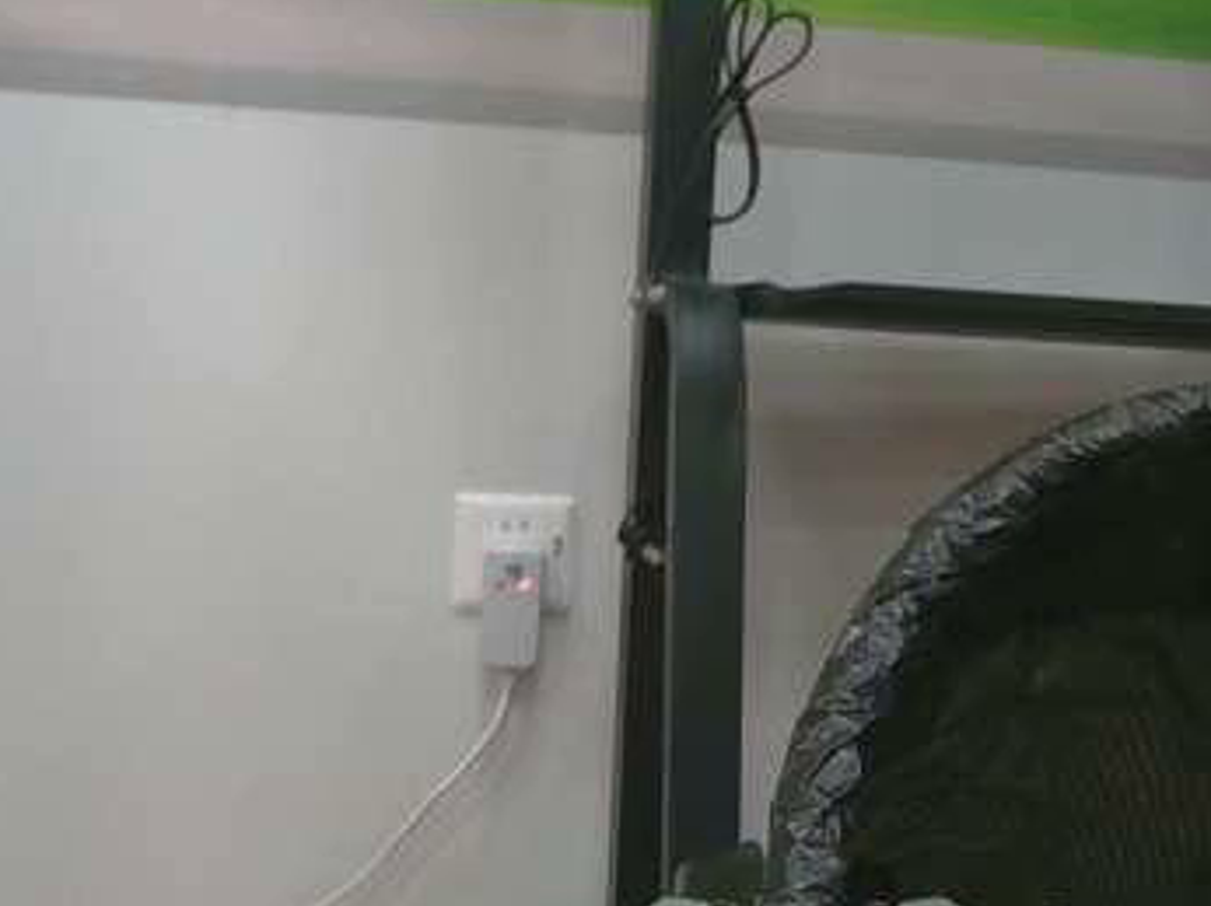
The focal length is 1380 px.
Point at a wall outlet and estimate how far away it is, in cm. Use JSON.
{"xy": [491, 522], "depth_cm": 99.0}
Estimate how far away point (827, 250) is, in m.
1.006
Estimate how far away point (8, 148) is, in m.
0.900
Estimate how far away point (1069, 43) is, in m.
1.006
